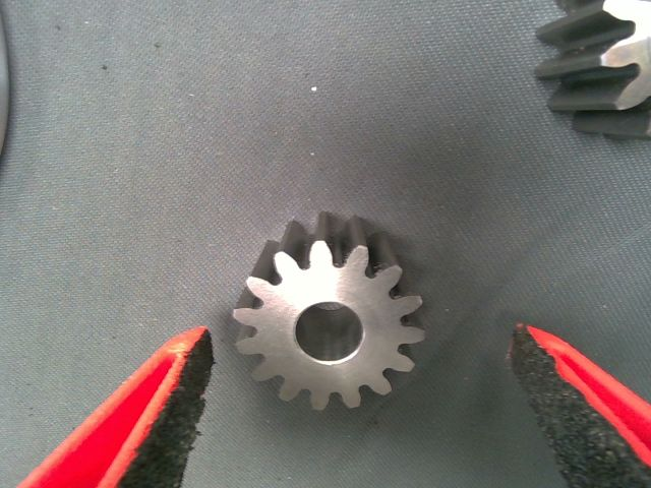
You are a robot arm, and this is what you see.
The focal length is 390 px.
[request] What's the depth to the surface at x=175, y=65? Spell it out.
[reply] Ninety-four millimetres.
[request] Range to the surface at x=315, y=348? Spell it out.
[reply] Ninety-two millimetres.
[request] Distance of the surface at x=569, y=197 from the lens? Spell it out.
[reply] One hundred one millimetres.
[request] I'd like the distance from the camera to the surface at x=287, y=348. Spell it out.
[reply] Ninety millimetres.
[request] For this image, is the camera closer to the surface at x=123, y=322 or not, when compared with the surface at x=81, y=41? Write 1 for yes and 0 for no.
[reply] 0
